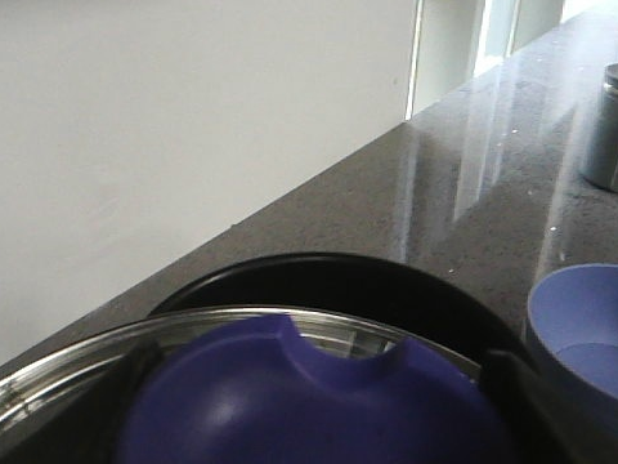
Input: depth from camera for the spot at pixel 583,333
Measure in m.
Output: 0.464m
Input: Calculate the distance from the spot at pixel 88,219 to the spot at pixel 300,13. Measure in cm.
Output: 26.7cm
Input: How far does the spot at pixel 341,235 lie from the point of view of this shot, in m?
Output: 0.594m
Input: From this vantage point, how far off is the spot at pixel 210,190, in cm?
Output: 55.5cm
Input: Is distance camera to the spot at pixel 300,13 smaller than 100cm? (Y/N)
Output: Y
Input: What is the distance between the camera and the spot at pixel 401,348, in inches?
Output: 3.9in
